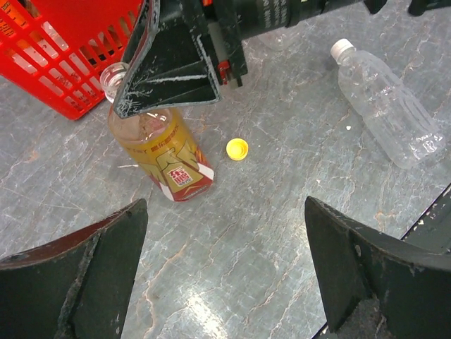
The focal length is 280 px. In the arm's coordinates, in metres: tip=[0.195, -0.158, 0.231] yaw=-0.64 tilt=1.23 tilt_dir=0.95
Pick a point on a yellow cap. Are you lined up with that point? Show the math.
Yellow cap: pixel (237, 148)
Spot straight below the gripper: (236, 247)
Offset right in the image ≈ 0.002 m
Offset up in the image ≈ 0.135 m
Image right, in the arm's axes = (cos(yaw), sin(yaw)) = (cos(-0.64), sin(-0.64)) = (0.802, -0.597)
Image up, in the arm's axes = (-sin(yaw), cos(yaw)) = (0.597, 0.802)
Move = offset right × image right + offset up × image up = 0.002 × (0.802, -0.597) + 0.135 × (0.597, 0.802) = (0.082, 0.107) m
New position = tip + move = (0.195, -0.158) + (0.082, 0.107) = (0.277, -0.051) m
Distance to move = √(0.082² + 0.107²) = 0.135 m
Lined up (within 0.02 m)? 0.135 ≥ 0.02, so no
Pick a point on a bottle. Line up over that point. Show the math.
Bottle: pixel (409, 135)
Spot straight below the gripper: (236, 247)
Offset right in the image ≈ 0.216 m
Offset up in the image ≈ 0.125 m
Image right, in the arm's axes = (cos(yaw), sin(yaw)) = (cos(-0.64), sin(-0.64)) = (0.802, -0.597)
Image up, in the arm's axes = (-sin(yaw), cos(yaw)) = (0.597, 0.802)
Move = offset right × image right + offset up × image up = 0.216 × (0.802, -0.597) + 0.125 × (0.597, 0.802) = (0.248, -0.029) m
New position = tip + move = (0.195, -0.158) + (0.248, -0.029) = (0.443, -0.187) m
Distance to move = √(0.248² + (-0.029)²) = 0.250 m
Lined up to begin with (within 0.02 m)? 0.250 ≥ 0.02, so no
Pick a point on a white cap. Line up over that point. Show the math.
White cap: pixel (342, 45)
Spot straight below the gripper: (236, 247)
Offset right in the image ≈ 0.163 m
Offset up in the image ≈ 0.288 m
Image right, in the arm's axes = (cos(yaw), sin(yaw)) = (cos(-0.64), sin(-0.64)) = (0.802, -0.597)
Image up, in the arm's axes = (-sin(yaw), cos(yaw)) = (0.597, 0.802)
Move = offset right × image right + offset up × image up = 0.163 × (0.802, -0.597) + 0.288 × (0.597, 0.802) = (0.303, 0.134) m
New position = tip + move = (0.195, -0.158) + (0.303, 0.134) = (0.498, -0.024) m
Distance to move = √(0.303² + 0.134²) = 0.331 m
Lined up to begin with (within 0.02 m)? 0.331 ≥ 0.02, so no
